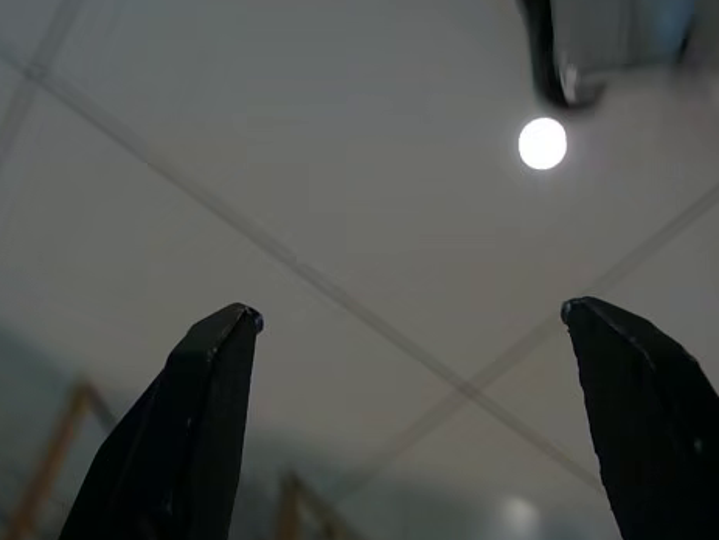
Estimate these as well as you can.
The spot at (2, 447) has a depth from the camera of 94.2 cm.
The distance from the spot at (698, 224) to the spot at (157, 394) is 69.7 cm.
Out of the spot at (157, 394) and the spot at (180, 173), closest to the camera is the spot at (157, 394).
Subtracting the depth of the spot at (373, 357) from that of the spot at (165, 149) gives -11.6 cm.
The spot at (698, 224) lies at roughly 66.1 cm from the camera.
